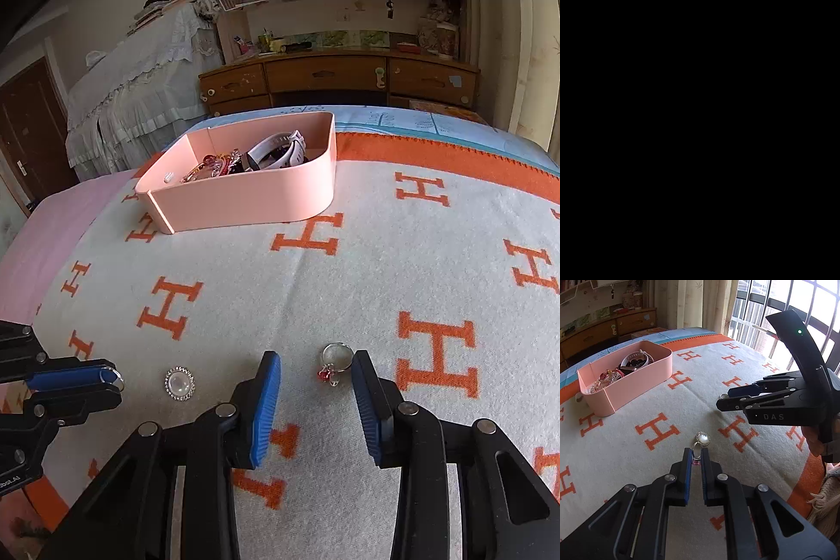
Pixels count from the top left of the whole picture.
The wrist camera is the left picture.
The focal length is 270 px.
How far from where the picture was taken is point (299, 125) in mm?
247

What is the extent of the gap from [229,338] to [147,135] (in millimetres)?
1548

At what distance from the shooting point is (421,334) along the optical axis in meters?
0.124

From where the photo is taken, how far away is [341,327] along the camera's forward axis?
0.454ft

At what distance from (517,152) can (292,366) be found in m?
0.404

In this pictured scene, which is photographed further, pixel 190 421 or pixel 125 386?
pixel 125 386

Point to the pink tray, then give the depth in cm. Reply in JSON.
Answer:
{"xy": [259, 202], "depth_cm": 18.9}

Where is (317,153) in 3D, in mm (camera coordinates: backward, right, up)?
(-258, 36, 135)

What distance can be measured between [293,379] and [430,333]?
0.077m

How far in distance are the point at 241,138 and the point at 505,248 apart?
0.926 ft

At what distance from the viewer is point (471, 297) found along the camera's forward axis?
0.128m

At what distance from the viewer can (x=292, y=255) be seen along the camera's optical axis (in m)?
0.178

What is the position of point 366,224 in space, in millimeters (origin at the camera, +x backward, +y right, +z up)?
(-181, 62, 41)

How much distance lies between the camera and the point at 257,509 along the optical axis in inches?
3.53

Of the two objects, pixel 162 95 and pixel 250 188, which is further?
pixel 162 95

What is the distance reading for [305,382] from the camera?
0.409 ft

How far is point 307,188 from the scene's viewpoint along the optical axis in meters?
0.177

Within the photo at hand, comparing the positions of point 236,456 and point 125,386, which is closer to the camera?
point 236,456
